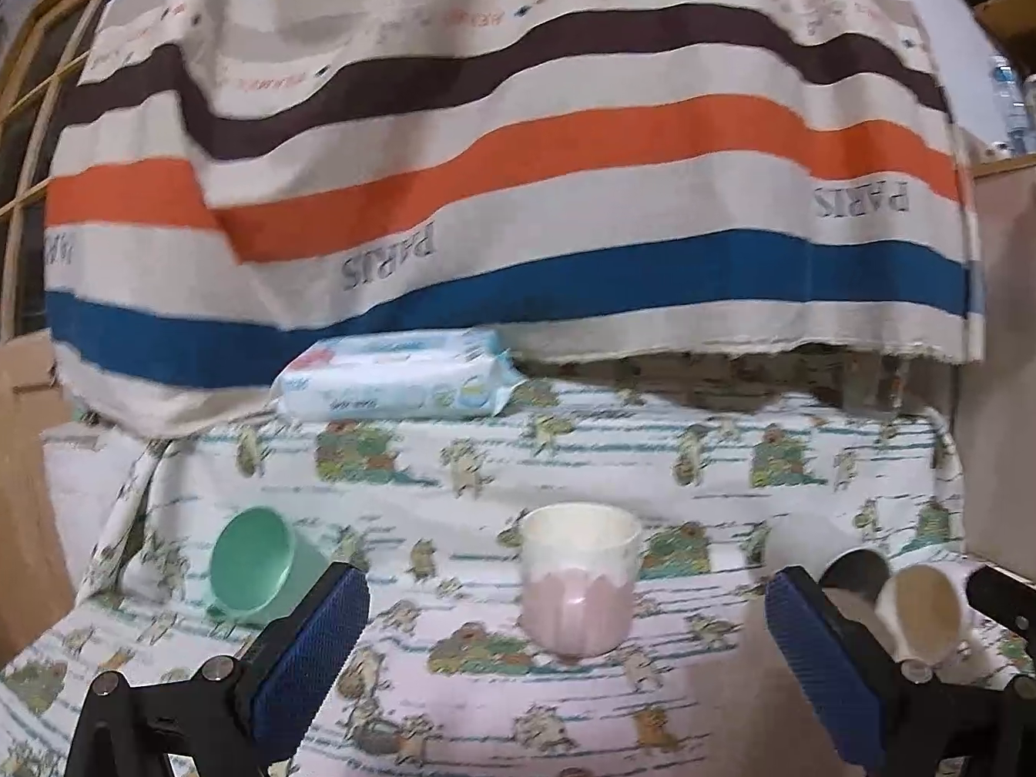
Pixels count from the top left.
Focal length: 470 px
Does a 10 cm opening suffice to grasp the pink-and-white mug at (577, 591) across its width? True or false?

true

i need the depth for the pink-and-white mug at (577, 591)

approximately 28 cm

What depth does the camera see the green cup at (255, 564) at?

approximately 32 cm

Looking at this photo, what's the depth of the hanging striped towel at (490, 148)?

approximately 39 cm

